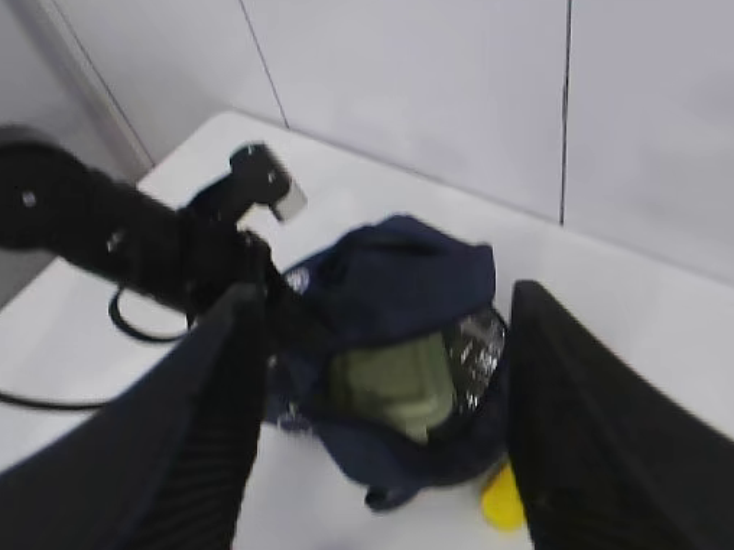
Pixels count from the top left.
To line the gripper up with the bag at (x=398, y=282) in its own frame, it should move 19 mm to the right and 197 mm down.
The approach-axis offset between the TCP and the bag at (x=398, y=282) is 326 mm.
